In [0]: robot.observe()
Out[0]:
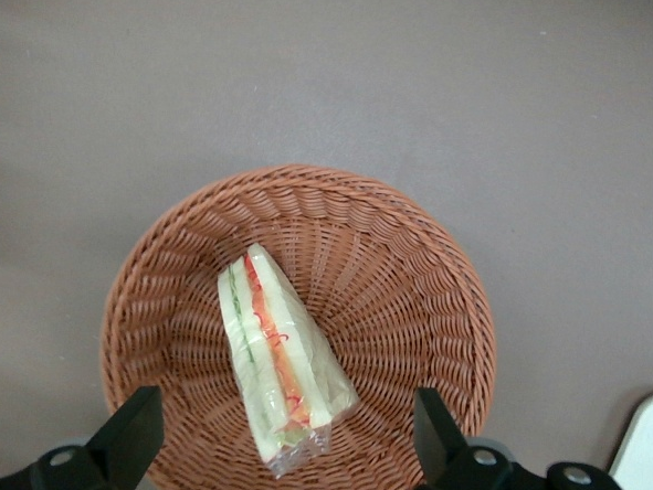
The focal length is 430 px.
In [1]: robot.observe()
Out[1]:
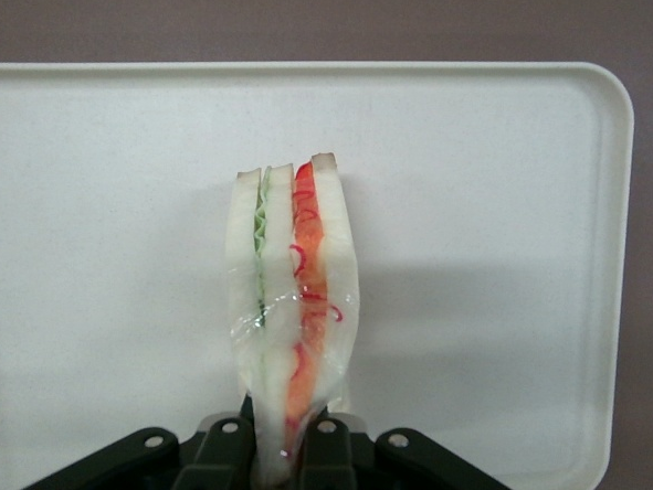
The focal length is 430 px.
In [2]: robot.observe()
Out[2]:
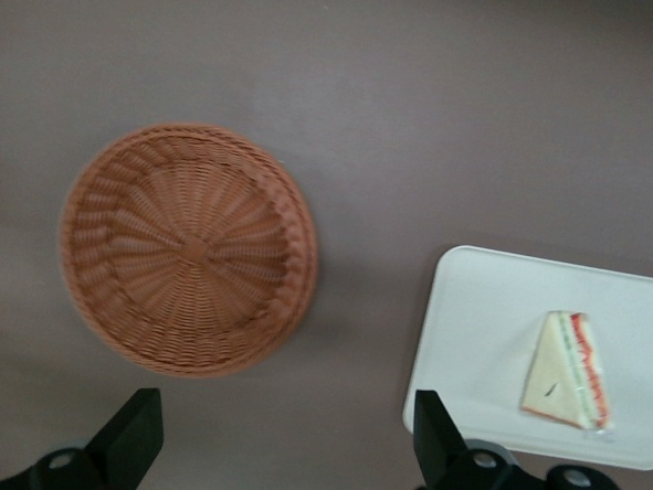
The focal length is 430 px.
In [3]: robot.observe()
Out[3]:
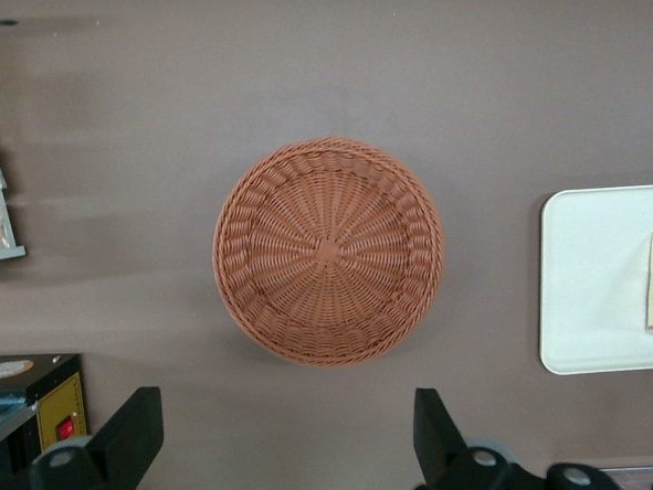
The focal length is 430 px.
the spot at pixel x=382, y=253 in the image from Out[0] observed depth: 34.4 centimetres
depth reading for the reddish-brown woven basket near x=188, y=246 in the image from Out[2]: 51.7 centimetres
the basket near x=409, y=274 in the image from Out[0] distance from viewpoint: 34.5 centimetres
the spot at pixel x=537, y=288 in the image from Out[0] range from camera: 36.3 centimetres
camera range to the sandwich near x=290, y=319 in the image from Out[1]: 14.6 centimetres
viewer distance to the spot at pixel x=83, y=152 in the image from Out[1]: 22.7 centimetres
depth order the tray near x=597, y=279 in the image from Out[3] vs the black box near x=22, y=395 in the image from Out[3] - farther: the tray
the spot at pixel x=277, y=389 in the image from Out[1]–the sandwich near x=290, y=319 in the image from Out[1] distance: 2.3 centimetres
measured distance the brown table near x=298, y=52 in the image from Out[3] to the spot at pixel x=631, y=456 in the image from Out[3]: 75.8 centimetres
